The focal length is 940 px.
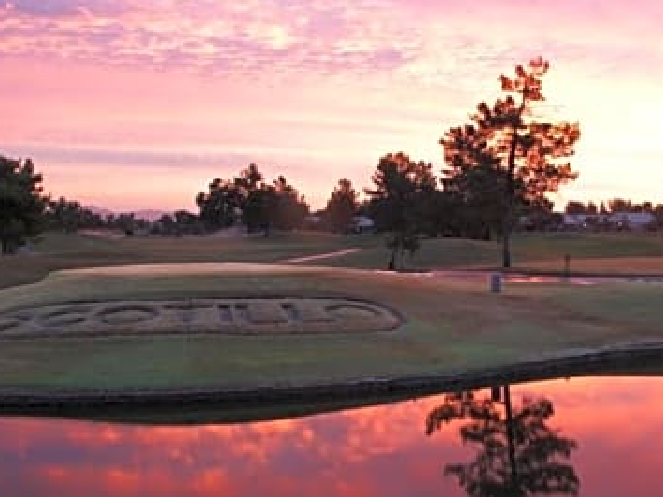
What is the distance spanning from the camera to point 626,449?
1861cm

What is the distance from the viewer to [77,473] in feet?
58.9

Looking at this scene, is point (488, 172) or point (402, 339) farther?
point (488, 172)

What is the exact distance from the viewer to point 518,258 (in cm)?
6888

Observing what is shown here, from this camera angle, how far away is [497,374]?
27654 millimetres

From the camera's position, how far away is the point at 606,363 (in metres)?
29.6

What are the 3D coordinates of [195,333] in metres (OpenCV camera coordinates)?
(-4.09, 2.62, 29.58)

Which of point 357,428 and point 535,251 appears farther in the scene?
point 535,251

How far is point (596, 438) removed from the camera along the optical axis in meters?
19.8

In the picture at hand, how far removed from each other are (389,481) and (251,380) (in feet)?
30.1

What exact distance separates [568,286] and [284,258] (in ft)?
124

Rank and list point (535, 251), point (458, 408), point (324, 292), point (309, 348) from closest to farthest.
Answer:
point (458, 408)
point (309, 348)
point (324, 292)
point (535, 251)

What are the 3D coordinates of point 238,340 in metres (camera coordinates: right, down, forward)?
(-2.74, 2.81, 29.04)

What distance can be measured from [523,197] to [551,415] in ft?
154

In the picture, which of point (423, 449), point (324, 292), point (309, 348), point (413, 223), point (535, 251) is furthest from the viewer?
point (535, 251)

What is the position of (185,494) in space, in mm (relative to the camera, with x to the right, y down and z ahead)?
(-2408, 4159, 16311)

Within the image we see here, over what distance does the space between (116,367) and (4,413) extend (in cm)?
345

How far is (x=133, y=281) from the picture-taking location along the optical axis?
36.8m

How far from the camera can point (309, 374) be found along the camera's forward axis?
26.0 m

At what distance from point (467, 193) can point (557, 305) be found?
36958mm

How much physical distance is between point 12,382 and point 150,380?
11.6 ft

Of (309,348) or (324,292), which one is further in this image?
(324,292)

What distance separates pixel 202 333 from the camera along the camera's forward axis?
29.6 m
